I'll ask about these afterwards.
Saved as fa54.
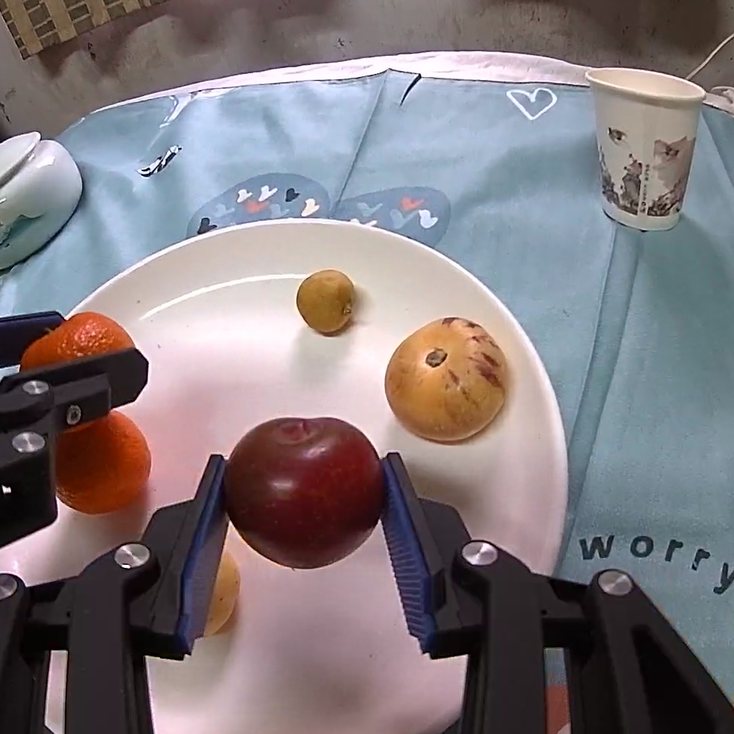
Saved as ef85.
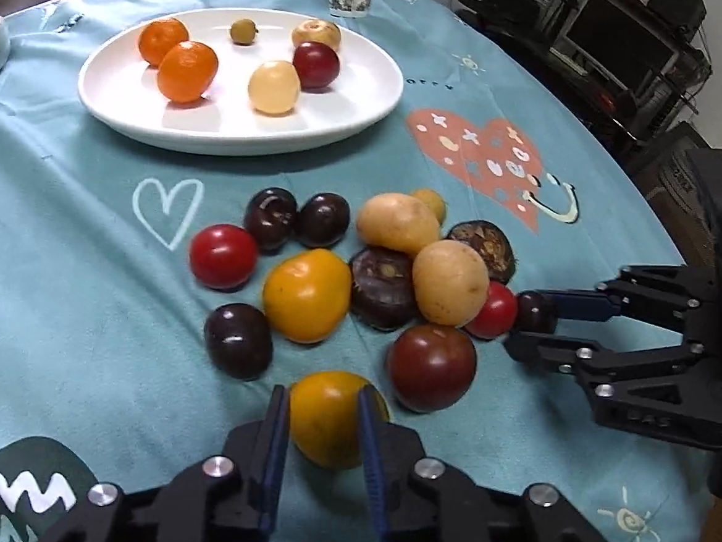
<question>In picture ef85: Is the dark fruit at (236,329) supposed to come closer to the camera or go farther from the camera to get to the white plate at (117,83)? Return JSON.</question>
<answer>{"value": "farther"}</answer>
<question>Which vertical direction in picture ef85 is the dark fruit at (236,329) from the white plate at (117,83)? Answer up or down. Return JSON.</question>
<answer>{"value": "down"}</answer>
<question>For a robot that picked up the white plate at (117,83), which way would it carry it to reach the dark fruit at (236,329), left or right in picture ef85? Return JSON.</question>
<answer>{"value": "right"}</answer>
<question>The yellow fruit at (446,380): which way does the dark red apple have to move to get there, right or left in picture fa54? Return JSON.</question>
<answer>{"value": "right"}</answer>
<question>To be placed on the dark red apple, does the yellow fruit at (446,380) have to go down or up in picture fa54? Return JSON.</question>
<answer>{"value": "down"}</answer>
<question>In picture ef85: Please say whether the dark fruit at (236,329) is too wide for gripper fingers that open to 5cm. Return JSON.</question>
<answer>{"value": false}</answer>
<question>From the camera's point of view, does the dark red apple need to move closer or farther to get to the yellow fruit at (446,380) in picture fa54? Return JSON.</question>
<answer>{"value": "farther"}</answer>
